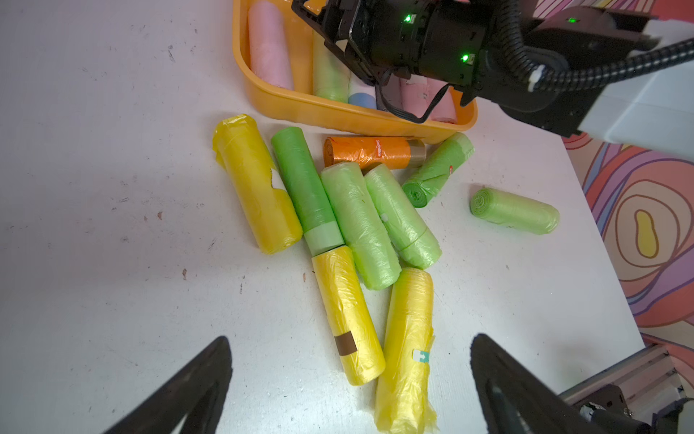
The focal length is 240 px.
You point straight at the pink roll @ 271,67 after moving 93 mm to the left and 104 mm up.
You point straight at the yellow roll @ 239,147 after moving 115 mm to the left and 31 mm up.
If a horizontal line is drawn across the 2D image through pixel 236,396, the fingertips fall above it.
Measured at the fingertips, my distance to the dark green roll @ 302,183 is 209 mm.
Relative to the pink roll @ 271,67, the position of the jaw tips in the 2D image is lower.
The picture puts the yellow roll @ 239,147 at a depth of 257 mm.
